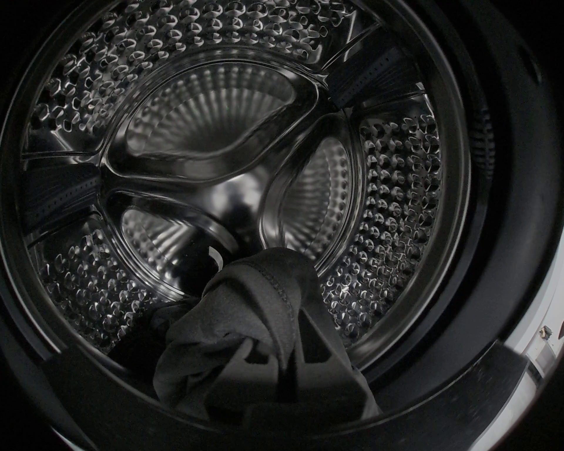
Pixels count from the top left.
Which is more close to camera, pixel (362, 219) or pixel (393, 248)? Reply in plain English.
Answer: Of pixel (362, 219) and pixel (393, 248), the one in front from the camera's view is pixel (393, 248).
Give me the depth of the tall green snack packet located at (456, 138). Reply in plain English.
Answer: I can't see the tall green snack packet here.
Which one's further back, pixel (291, 166) or pixel (245, 141)? Reply in plain English.
Answer: For pixel (291, 166) versus pixel (245, 141), the deeper object is pixel (291, 166).
